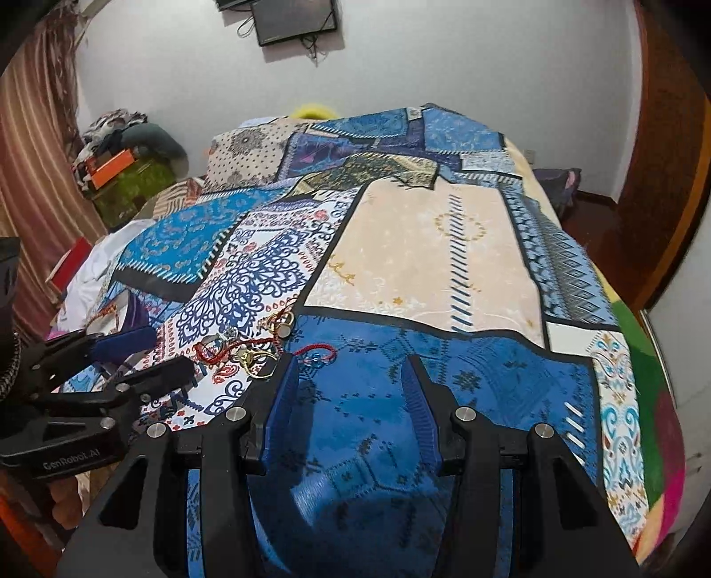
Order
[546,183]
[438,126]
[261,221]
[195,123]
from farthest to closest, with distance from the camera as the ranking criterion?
1. [195,123]
2. [546,183]
3. [438,126]
4. [261,221]

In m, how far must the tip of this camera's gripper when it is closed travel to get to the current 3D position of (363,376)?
0.008

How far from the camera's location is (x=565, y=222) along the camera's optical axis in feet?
3.708

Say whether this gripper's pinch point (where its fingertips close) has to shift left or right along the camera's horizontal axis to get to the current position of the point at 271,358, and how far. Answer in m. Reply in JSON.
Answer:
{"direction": "left", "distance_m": 0.044}

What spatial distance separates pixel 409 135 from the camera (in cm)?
58.4

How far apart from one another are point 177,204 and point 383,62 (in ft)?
3.736

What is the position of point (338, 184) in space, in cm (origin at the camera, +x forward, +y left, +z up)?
(39.2, 1.1, 16.5)

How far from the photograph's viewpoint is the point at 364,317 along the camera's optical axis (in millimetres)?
161

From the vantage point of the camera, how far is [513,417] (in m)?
0.104

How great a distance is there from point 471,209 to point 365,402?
0.818 feet

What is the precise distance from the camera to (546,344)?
0.459 feet

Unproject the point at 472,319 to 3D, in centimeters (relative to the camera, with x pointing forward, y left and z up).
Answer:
(15.6, -7.8, -1.5)

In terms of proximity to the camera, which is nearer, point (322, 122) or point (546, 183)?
point (322, 122)

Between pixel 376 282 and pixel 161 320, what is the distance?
22.6 centimetres

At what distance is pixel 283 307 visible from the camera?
0.177m

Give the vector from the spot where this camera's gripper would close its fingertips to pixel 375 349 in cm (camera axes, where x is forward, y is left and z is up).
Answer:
(1.4, -1.4, 0.7)

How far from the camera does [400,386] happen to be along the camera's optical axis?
12.3 centimetres

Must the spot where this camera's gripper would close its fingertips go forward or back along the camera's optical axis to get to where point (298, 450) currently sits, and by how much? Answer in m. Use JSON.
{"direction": "back", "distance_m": 0.034}

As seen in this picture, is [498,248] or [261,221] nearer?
[498,248]

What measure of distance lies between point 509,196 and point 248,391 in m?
0.354

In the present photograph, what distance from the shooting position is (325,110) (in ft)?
3.910

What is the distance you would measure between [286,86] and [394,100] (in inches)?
22.06

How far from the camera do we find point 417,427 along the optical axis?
8.8cm

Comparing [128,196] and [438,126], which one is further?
[128,196]

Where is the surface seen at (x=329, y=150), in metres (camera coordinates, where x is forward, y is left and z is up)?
(0.588, 0.040, 0.339)

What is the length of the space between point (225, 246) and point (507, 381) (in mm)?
307

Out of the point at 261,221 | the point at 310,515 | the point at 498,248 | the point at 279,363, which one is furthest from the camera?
the point at 261,221
